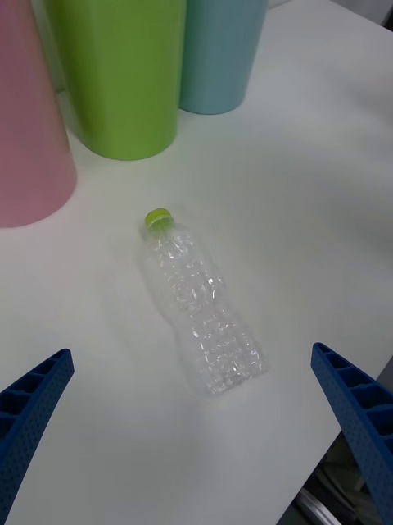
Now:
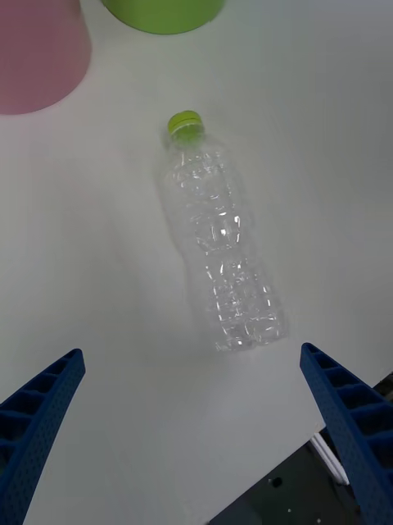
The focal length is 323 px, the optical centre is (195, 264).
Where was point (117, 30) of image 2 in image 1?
[97, 162]
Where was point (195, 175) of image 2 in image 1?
[171, 256]
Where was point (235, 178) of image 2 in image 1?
[203, 251]
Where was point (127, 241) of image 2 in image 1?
[123, 312]
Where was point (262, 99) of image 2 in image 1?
[212, 195]
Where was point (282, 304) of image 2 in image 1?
[259, 342]
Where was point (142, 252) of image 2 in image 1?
[136, 318]
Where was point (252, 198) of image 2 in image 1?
[219, 264]
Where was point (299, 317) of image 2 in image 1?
[275, 350]
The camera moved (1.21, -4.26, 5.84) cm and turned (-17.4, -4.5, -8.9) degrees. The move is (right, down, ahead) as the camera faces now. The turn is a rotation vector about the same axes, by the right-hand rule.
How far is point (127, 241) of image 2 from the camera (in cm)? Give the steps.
Match in image 1: (123, 312)
Lens distortion: small
With the camera's turn undone = (123, 312) rotated by (17.4, 4.5, 8.9) degrees = (150, 204)
Disparity in y = 204 - 241 = -37 px
Pixels from centre = 204 - 264 = -60 px
Depth = (focal length * move down - pixels from centre * move ahead) / disparity = (323 * (-4.26) - (-60) * 5.84) / (-37) = (-1375.98 - (-350.4)) / (-37) = -1025.58 / (-37) = 27.7 cm
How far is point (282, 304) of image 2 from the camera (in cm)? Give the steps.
Match in image 1: (259, 342)
Lens distortion: small
With the camera's turn undone = (259, 342) rotated by (17.4, 4.5, 8.9) degrees = (278, 254)
Disparity in y = 254 - 304 = -50 px
Pixels from centre = 254 - 264 = -10 px
Depth = (focal length * move down - pixels from centre * move ahead) / disparity = (323 * (-4.26) - (-10) * 5.84) / (-50) = (-1375.98 - (-58.4)) / (-50) = -1317.58 / (-50) = 26.4 cm
